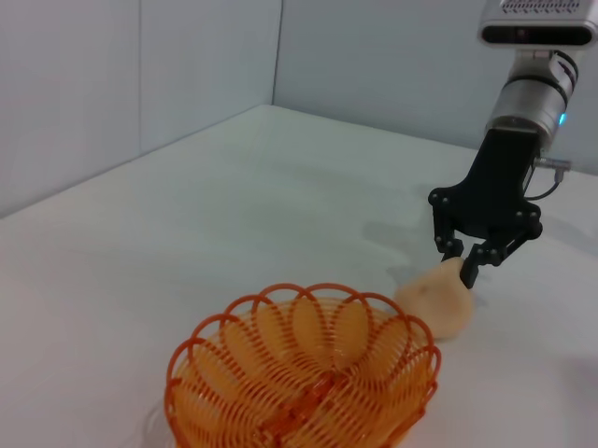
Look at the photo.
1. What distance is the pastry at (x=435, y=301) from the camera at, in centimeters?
44
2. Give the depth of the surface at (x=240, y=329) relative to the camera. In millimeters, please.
377
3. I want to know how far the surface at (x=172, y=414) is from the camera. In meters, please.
0.30
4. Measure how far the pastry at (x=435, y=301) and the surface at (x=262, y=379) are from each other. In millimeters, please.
154
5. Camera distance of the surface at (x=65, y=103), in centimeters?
55
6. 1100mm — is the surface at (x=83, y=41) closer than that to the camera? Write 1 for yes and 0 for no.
1
